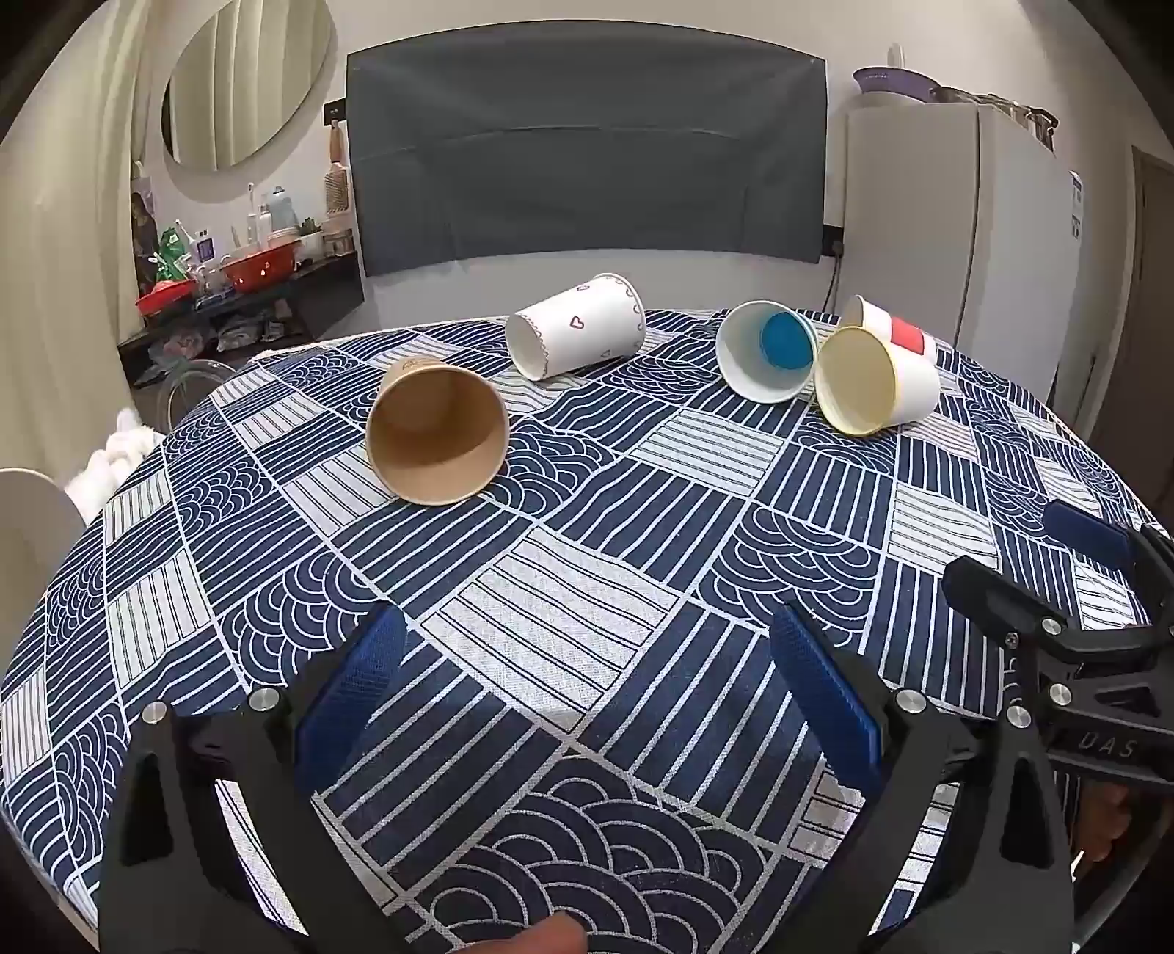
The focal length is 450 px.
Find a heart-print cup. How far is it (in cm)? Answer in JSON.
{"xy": [588, 323], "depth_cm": 31.2}
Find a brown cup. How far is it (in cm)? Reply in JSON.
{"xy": [438, 425], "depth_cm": 25.1}
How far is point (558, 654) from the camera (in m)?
0.151
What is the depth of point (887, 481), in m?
0.228
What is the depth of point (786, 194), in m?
0.884
